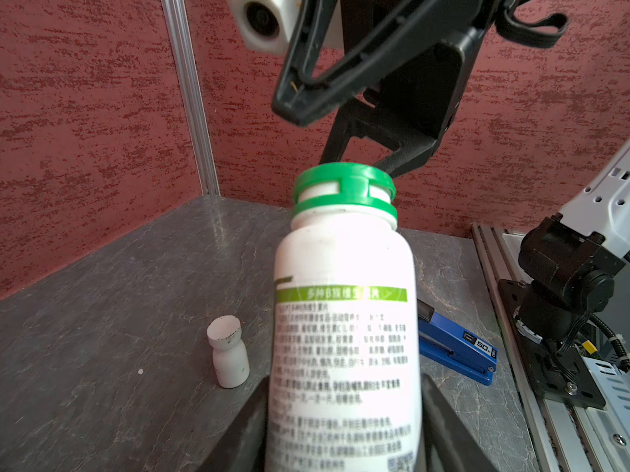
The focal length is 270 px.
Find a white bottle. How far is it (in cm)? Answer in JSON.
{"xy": [346, 396], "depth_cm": 7.0}
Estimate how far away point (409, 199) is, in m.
0.672
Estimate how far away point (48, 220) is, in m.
0.449
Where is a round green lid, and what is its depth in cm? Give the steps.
Location: (356, 176)
Endpoints: (293, 188), (396, 191)
Span in the image = sqrt((396 - 293)**2 + (191 - 188)**2) = 103 px
Real span ~ 3.7 cm
Depth = focal length * real span / span in the image = 270 * 3.7 / 103 = 9.7 cm
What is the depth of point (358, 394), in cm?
7.0
